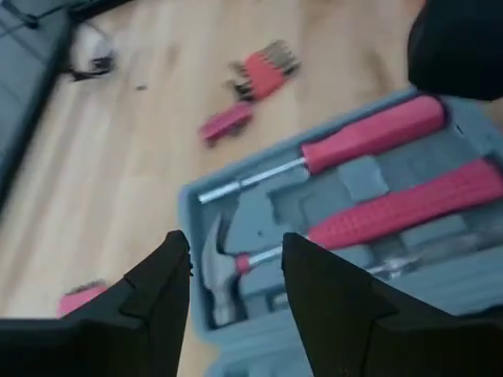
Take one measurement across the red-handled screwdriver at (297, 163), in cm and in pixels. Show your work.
Actual size ≈ 17.3 cm
Endpoints: (201, 201), (442, 108)
Size in the image = √((442 − 201)² + (201 − 108)²) = 258 px
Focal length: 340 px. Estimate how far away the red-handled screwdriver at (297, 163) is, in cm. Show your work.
Depth = focal length × actual size ÷ size in the image = 340 × 17.3 ÷ 258 = 22.8 cm
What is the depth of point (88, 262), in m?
0.319
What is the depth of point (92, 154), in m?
0.394
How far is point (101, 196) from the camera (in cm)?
35.4
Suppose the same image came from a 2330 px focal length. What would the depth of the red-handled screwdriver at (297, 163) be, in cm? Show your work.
Depth = focal length × actual size ÷ size in the image = 2330 × 17.3 ÷ 258 = 156.2 cm
